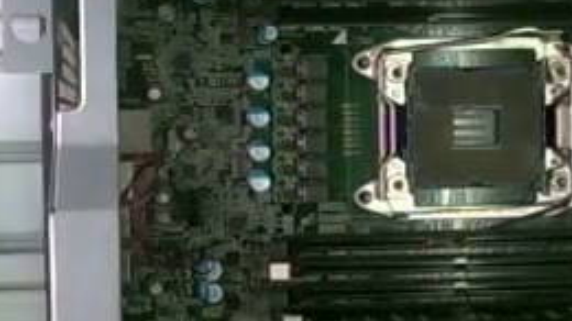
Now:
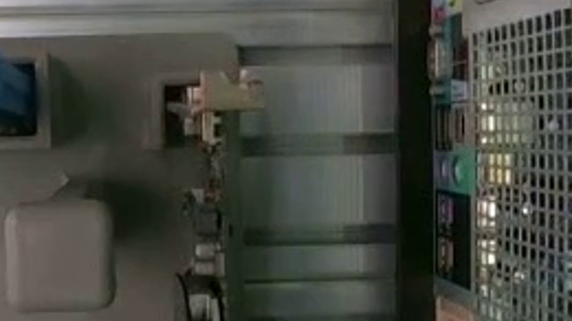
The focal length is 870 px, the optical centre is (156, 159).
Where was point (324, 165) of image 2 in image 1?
out of view
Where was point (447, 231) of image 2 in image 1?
hidden
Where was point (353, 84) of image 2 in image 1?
[14, 91]
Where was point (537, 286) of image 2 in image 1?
hidden
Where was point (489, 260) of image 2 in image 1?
hidden
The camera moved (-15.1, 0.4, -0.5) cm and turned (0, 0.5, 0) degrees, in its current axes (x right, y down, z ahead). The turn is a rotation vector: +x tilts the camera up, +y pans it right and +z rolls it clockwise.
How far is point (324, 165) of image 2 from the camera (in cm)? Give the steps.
In image 1: out of view, so can't triangulate
Depth ≈ 38.3 cm
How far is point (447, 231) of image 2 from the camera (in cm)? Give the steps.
In image 1: hidden, so can't triangulate
Depth ≈ 35.2 cm
